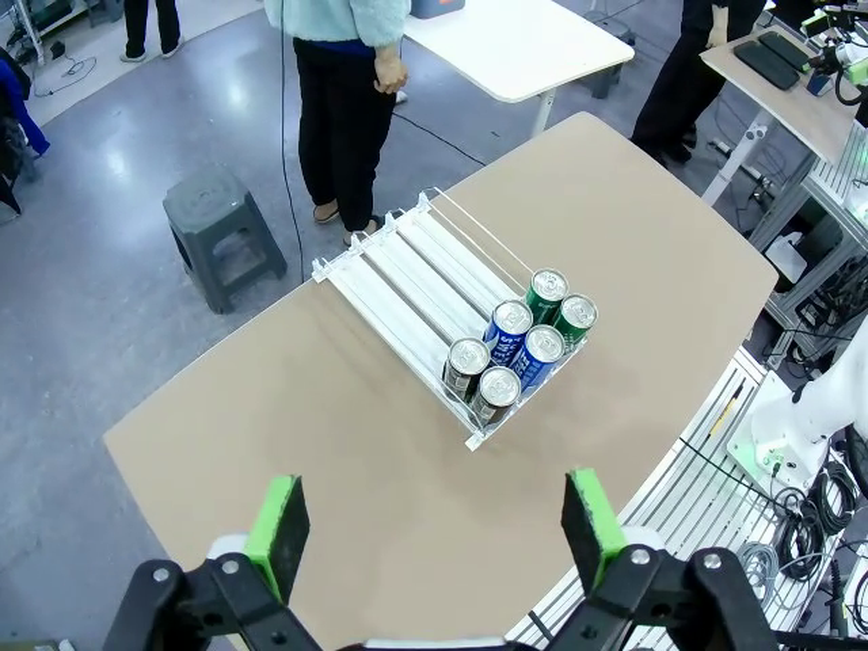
Is the breadth of the green can at pixel (577, 318) smaller than 3 cm? Return a boolean. Answer: False
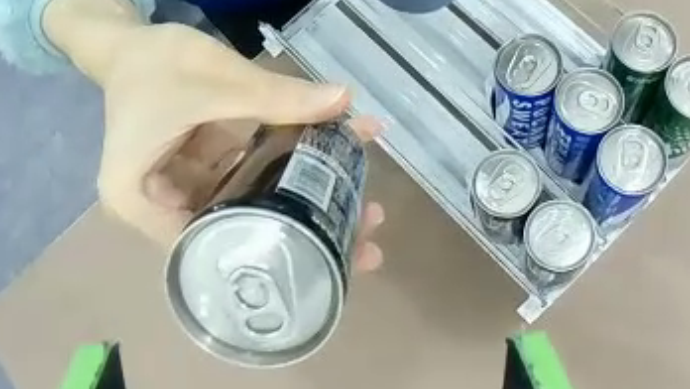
Is the breadth of the dark can at pixel (258, 266) smaller than 11 cm? Return a boolean. Answer: True
